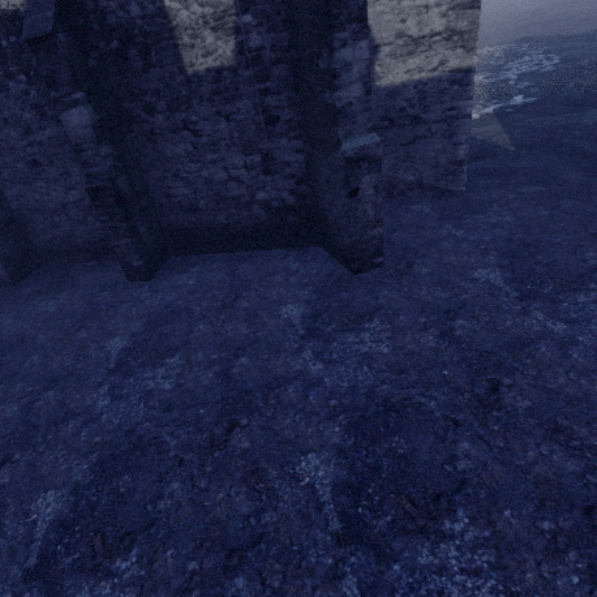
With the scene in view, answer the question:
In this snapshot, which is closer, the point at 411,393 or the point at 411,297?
the point at 411,393

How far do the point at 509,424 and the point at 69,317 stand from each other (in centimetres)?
828

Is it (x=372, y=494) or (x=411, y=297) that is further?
(x=411, y=297)

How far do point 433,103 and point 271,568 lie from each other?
380 inches

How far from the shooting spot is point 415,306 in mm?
7037

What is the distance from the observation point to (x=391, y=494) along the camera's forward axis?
14.0 feet

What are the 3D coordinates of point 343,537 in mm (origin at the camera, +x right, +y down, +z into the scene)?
(427, 2346, 3937)

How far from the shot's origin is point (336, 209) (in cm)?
800

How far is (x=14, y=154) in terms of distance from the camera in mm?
9666

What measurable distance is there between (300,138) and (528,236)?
15.2 ft

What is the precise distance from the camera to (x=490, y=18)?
46.4 meters

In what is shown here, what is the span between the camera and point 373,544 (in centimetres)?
386

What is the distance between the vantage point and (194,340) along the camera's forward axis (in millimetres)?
7132

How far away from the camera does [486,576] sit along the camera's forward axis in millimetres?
3546

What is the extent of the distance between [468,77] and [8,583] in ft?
37.6

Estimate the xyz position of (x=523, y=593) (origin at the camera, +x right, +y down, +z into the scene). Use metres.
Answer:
(1.82, 2.42, 3.42)

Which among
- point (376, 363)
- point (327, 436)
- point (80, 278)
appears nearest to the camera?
point (327, 436)

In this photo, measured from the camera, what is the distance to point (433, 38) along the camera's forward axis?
9299 millimetres

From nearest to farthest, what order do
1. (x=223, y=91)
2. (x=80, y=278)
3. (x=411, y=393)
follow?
(x=411, y=393), (x=223, y=91), (x=80, y=278)

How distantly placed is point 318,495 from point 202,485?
1.36 metres

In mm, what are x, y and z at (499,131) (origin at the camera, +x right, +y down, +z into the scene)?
(6103, -5069, 14312)

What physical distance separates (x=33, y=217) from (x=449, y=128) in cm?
1044
